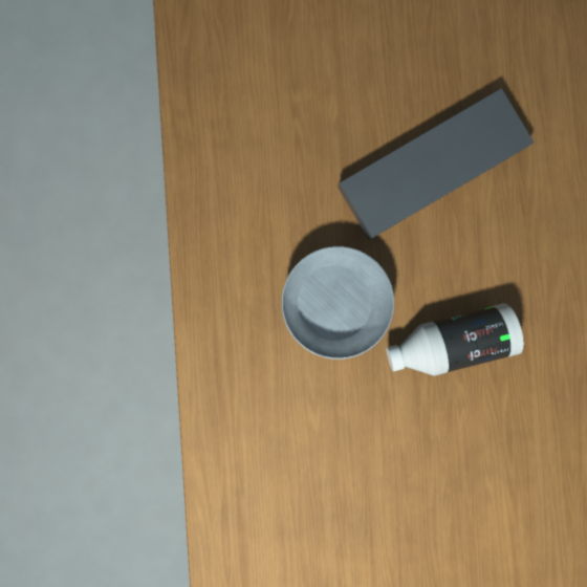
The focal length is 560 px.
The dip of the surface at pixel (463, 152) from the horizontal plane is 0°.
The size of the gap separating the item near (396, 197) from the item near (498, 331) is 123 mm.
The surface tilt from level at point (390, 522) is 0°.
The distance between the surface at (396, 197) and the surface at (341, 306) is 153 mm.
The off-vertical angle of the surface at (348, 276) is 89°.
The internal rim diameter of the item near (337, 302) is 132 mm.
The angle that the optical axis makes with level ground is 89°.
